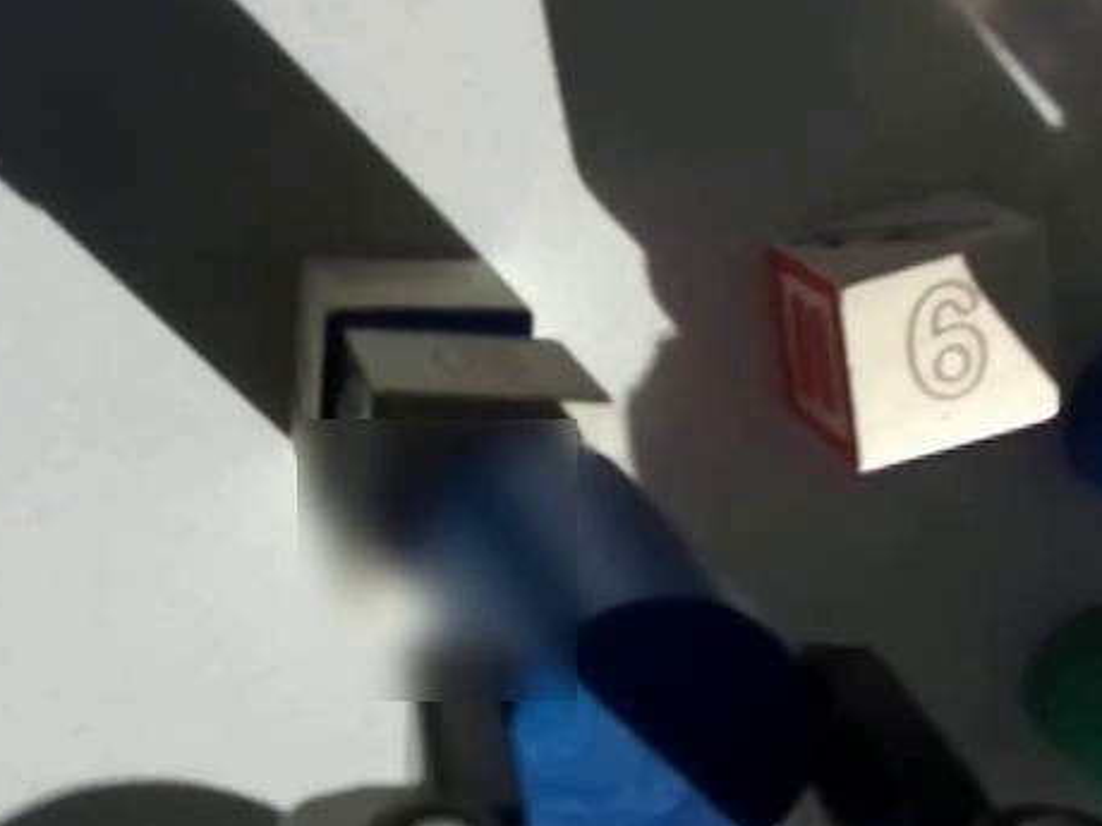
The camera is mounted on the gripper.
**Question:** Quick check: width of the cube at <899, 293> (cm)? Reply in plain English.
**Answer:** The estimated width of the cube at <899, 293> is 3.8 centimetres.

